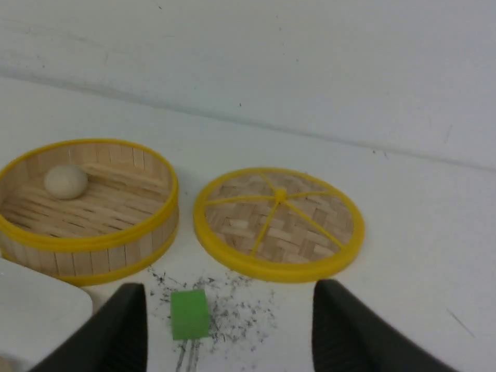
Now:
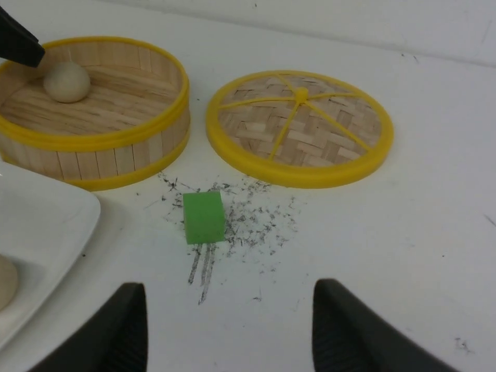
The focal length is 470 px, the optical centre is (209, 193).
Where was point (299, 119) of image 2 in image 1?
[278, 217]
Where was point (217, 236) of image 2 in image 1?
[201, 332]
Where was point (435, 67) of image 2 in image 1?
[403, 164]
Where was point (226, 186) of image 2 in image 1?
[211, 280]
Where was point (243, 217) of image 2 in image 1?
[226, 312]
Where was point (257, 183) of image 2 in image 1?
[239, 277]
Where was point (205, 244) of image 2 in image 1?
[189, 340]
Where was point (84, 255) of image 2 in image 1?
hidden
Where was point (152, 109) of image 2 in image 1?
[143, 206]
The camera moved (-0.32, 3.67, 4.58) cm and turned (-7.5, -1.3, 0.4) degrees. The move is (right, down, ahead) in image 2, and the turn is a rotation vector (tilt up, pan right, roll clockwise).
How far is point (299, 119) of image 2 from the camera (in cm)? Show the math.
Same point in image 1: (278, 217)
Lens distortion: small
Corrected for the turn = (278, 217) rotated by (7.5, 1.3, -0.4) degrees = (289, 155)
Disparity in y = 155 - 119 = 36 px
Pixels from centre = 155 - 193 = -38 px
Depth = (focal length * move down - pixels from centre * move ahead) / disparity = (470 * 3.67 - (-38) * 4.58) / 36 = (1724.9 - (-174.04)) / 36 = 1898.94 / 36 = 52.7 cm
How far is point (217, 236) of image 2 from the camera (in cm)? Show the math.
Same point in image 1: (201, 332)
Lens distortion: small
Corrected for the turn = (201, 332) rotated by (7.5, 1.3, -0.4) degrees = (212, 267)
Disparity in y = 267 - 236 = 31 px
Pixels from centre = 267 - 193 = 74 px
Depth = (focal length * move down - pixels from centre * move ahead) / disparity = (470 * 3.67 - 74 * 4.58) / 31 = (1724.9 - 338.92) / 31 = 1385.98 / 31 = 44.7 cm
